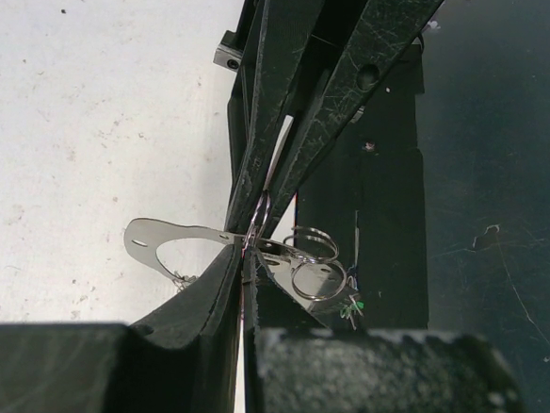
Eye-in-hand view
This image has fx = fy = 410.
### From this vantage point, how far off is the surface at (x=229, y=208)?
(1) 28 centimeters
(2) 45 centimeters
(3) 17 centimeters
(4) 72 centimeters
(3) 17 centimeters

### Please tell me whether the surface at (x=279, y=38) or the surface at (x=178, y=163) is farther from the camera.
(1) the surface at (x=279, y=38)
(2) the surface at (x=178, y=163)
(2) the surface at (x=178, y=163)

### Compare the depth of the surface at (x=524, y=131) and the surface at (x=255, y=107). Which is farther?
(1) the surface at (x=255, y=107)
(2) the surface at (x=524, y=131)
(2) the surface at (x=524, y=131)

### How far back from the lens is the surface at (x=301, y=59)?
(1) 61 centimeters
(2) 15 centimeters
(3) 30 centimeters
(2) 15 centimeters

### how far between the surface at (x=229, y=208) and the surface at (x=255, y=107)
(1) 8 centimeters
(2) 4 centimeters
(2) 4 centimeters

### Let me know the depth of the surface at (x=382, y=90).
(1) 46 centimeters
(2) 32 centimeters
(1) 46 centimeters

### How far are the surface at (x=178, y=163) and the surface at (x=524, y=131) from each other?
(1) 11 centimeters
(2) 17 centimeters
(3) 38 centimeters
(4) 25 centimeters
(3) 38 centimeters

